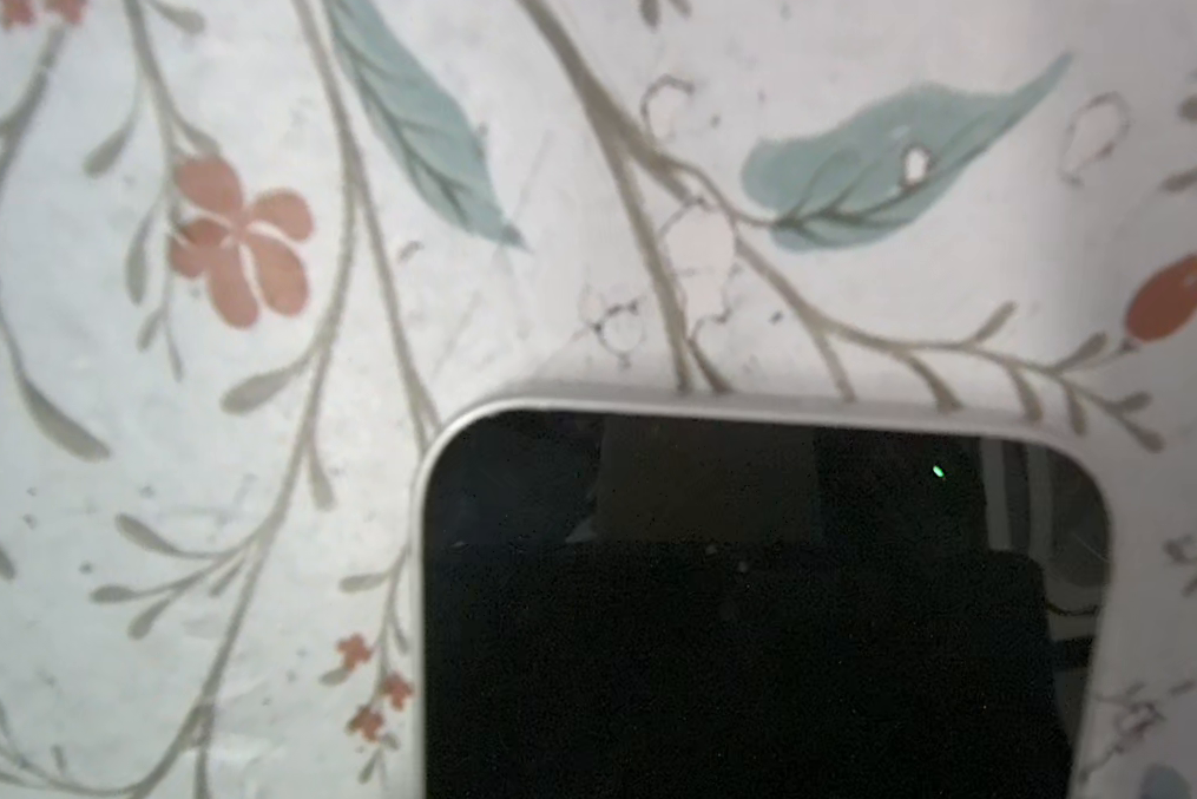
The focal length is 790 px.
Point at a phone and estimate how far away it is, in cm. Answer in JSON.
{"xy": [761, 619], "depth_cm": 8.7}
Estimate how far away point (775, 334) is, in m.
0.084
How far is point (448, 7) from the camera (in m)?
0.076
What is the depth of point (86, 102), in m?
0.078
